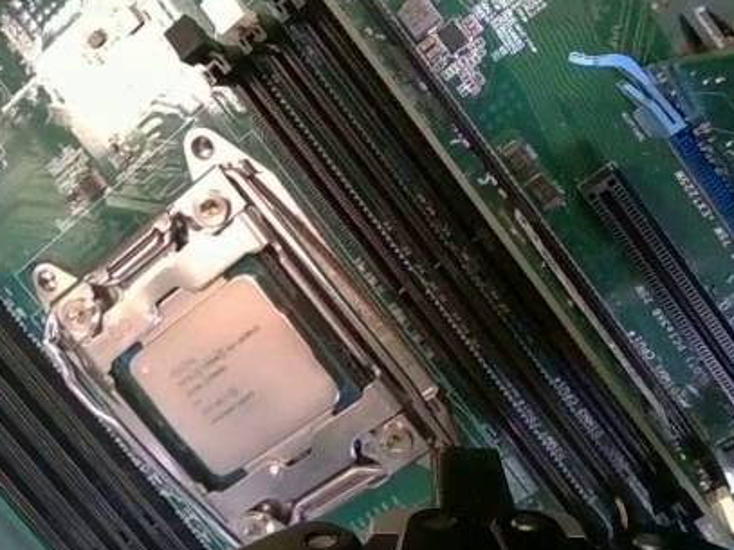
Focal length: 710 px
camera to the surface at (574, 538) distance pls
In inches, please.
4.1 in.
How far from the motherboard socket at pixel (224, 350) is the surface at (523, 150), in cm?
8.3 cm.
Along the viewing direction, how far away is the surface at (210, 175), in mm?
165 mm.
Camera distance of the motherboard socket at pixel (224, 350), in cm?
17.1 cm.
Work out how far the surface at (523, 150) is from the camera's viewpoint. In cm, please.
15.1 cm.
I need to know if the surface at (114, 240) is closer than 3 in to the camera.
No.
